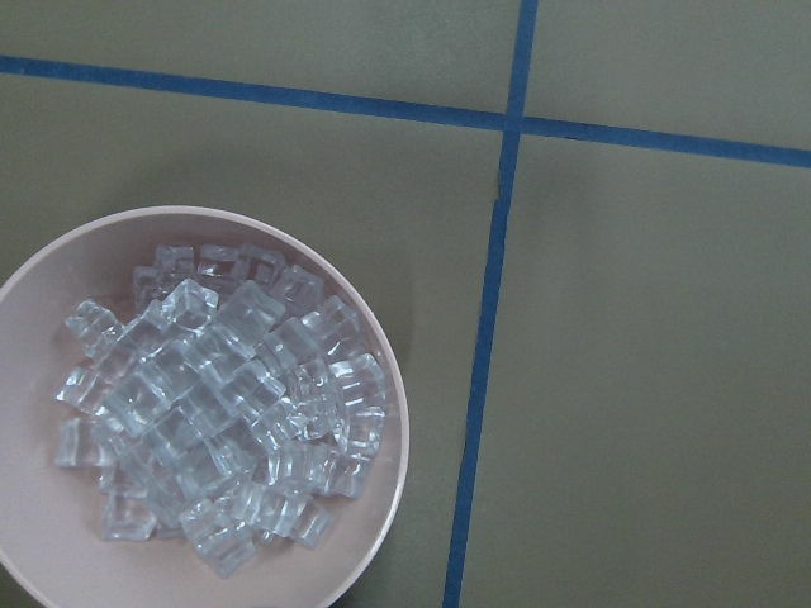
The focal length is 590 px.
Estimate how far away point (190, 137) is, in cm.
34.6
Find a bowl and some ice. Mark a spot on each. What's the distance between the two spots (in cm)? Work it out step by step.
Bowl: pixel (55, 551), depth ≈ 28.7 cm
Ice: pixel (128, 519), depth ≈ 31.4 cm
Gap in the image plane ≈ 2.4 cm
Depth gap = 31.4 - 28.7 = 2.7 cm
Total distance = √(gap in the image plane² + depth gap²) = √(2.4² + 2.7²) = 3.6 cm
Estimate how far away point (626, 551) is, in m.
0.362
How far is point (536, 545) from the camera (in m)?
0.362
